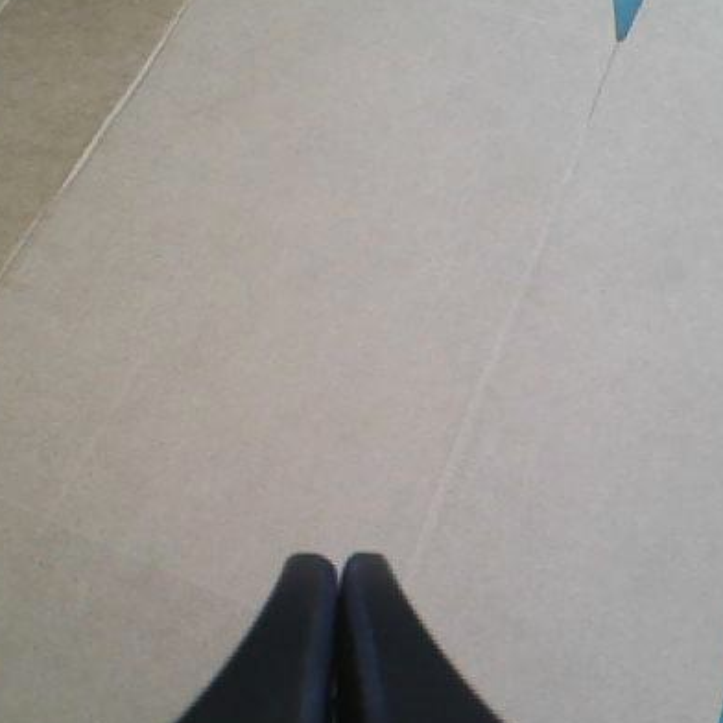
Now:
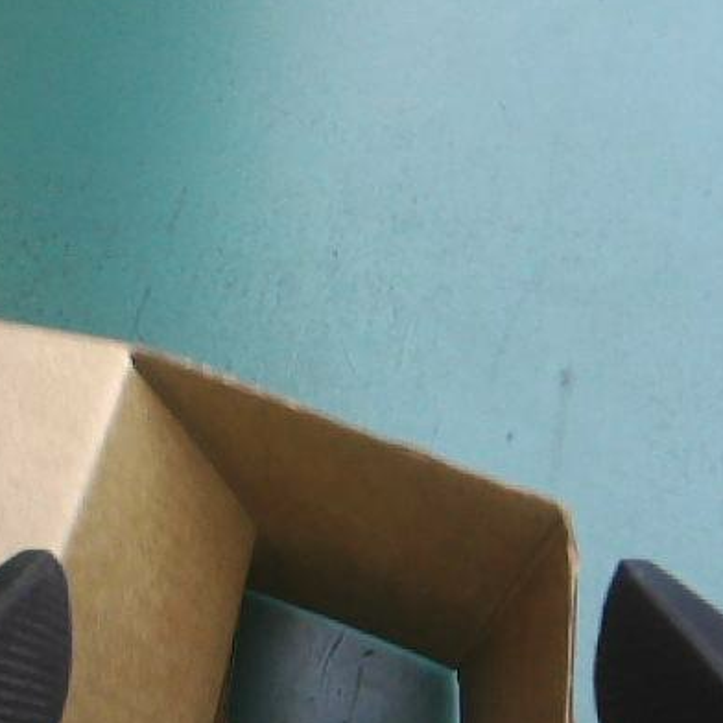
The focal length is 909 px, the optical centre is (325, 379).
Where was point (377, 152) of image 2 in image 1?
out of view
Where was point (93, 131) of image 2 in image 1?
out of view
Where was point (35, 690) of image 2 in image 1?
on the gripper
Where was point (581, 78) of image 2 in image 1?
out of view
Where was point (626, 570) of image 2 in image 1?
on the gripper
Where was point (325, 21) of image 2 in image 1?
out of view
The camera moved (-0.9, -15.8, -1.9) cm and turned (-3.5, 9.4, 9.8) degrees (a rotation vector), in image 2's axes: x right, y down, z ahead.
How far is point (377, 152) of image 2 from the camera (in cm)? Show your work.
Same point in image 1: out of view, so can't triangulate
Depth by eye ≈ 44.9 cm
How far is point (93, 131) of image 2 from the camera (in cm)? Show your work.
Same point in image 1: out of view, so can't triangulate
Depth by eye ≈ 45.4 cm
